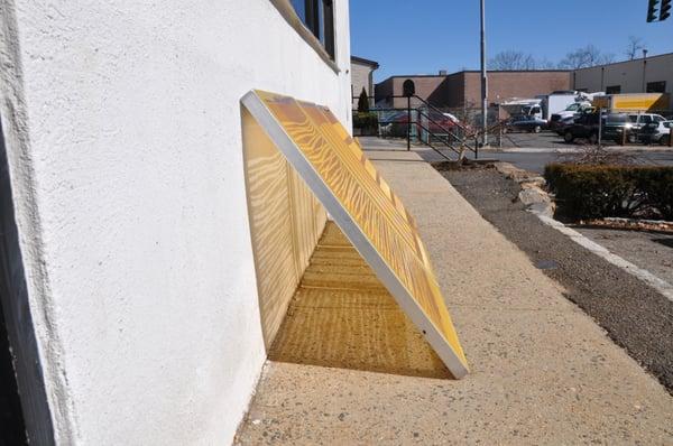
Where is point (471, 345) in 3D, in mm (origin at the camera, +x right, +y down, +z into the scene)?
(870, 790, 3543)

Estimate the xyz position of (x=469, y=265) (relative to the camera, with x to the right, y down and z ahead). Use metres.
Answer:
(1.30, 0.41, 5.39)

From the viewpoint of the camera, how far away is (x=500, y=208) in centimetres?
870

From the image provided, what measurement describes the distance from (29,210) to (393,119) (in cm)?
3265

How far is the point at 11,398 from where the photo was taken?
1.24m

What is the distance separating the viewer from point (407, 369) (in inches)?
126

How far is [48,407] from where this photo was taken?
124cm

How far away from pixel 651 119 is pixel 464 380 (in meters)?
33.9

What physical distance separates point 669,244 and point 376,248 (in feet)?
22.0

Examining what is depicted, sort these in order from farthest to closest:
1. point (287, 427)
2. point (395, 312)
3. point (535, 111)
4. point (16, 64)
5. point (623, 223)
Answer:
point (535, 111)
point (623, 223)
point (395, 312)
point (287, 427)
point (16, 64)

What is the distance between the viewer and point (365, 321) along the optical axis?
3.89 metres

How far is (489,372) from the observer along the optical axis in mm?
3176

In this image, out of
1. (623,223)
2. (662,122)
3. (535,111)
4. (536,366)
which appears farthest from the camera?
(535,111)

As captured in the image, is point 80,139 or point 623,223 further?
point 623,223

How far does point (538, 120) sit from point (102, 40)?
44.7 meters

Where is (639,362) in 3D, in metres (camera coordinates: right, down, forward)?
(1.83, 0.84, 3.32)

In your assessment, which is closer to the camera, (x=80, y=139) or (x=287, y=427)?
(x=80, y=139)

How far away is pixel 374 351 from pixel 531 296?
1699 millimetres

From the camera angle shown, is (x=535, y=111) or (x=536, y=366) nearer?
(x=536, y=366)

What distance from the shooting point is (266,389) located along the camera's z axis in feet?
9.71

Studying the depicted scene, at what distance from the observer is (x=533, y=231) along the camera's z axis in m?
6.94

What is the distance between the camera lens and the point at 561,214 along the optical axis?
33.8ft

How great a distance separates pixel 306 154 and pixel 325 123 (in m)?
2.46
